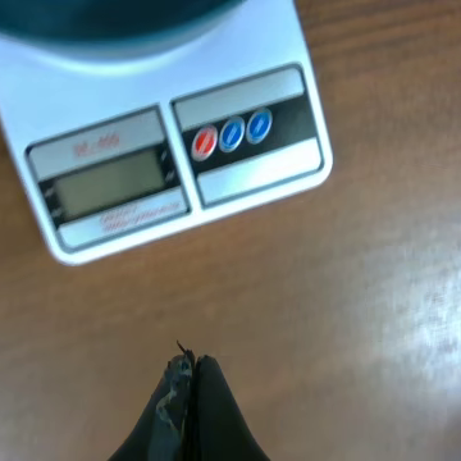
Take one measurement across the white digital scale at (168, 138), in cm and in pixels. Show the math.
True size ≈ 15.3 cm
Edge pixels: (11, 150), (308, 53)
Size in the image = √((308 − 11)² + (150 − 53)²) = 312 px
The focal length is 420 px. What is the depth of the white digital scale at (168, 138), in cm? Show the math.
Depth = focal length × true size / size in the image = 420 × 15.3 / 312 = 20.6 cm
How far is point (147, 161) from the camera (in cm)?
20.7
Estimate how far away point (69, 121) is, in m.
0.198
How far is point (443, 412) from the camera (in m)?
0.250
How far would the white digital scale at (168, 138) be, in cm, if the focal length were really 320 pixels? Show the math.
Depth = focal length × true size / size in the image = 320 × 15.3 / 312 = 15.7 cm
